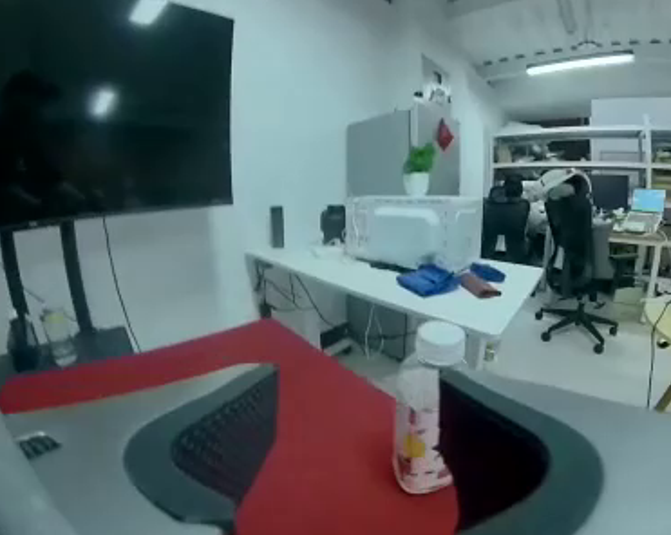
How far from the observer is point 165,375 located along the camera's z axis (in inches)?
17.66

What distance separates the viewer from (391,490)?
25.0cm

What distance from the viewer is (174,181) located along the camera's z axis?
78.6 centimetres

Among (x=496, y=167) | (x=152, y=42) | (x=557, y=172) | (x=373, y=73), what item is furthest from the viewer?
(x=496, y=167)

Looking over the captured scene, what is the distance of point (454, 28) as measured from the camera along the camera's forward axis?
1.920 meters

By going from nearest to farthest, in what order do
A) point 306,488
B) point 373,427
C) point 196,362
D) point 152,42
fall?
point 306,488
point 373,427
point 196,362
point 152,42

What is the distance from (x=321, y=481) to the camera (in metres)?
0.268

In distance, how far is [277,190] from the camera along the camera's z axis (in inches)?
57.83

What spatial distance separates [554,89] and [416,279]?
14.013ft

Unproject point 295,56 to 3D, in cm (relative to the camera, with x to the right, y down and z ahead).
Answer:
(-26.1, -122.2, 133.6)

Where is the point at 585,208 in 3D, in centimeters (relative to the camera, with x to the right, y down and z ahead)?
(157.2, -34.1, 129.9)

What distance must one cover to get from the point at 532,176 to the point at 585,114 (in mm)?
1755

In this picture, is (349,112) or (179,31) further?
(349,112)

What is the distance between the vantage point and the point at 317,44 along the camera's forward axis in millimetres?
1394

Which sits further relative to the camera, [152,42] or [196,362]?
[152,42]

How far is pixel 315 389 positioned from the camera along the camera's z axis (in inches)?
16.80

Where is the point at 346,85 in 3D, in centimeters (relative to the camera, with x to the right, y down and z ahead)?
(5.2, -121.2, 159.8)

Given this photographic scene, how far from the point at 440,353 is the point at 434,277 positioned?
59.9cm

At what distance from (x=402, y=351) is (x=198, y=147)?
1495 mm

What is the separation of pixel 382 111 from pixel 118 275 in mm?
1939

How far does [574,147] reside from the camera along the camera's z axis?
305.7 cm

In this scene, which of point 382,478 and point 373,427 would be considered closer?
point 382,478

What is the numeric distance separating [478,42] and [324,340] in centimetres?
359.9
